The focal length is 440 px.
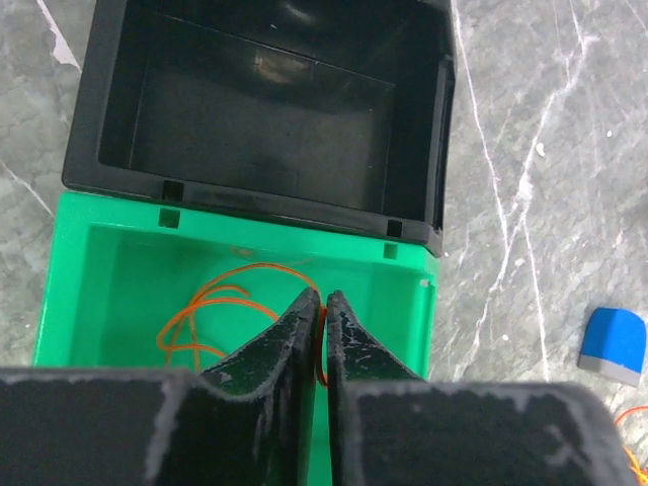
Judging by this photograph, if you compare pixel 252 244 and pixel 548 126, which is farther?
pixel 548 126

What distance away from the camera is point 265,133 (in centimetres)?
25.1

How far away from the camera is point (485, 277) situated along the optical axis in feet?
0.973

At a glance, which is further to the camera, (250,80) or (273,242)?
(250,80)

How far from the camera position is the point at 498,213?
30.3 centimetres

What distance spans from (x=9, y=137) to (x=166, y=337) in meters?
0.121

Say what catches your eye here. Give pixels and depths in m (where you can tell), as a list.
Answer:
- green bin [76,294]: 0.147 m
- orange cable [239,301]

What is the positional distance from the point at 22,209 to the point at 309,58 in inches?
6.70

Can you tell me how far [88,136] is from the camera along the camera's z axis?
5.91 inches

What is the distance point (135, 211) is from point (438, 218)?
6.36 inches

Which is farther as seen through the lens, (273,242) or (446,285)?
(446,285)

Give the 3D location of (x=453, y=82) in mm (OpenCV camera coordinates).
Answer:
(75, -93, 251)

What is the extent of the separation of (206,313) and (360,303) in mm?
90

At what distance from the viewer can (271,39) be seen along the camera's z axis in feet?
0.806

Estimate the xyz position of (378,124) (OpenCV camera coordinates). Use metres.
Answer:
(0.034, -0.075, 0.274)

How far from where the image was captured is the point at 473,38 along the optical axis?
303mm

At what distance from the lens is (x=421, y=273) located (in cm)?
22.0

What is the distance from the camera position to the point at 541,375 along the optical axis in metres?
0.308
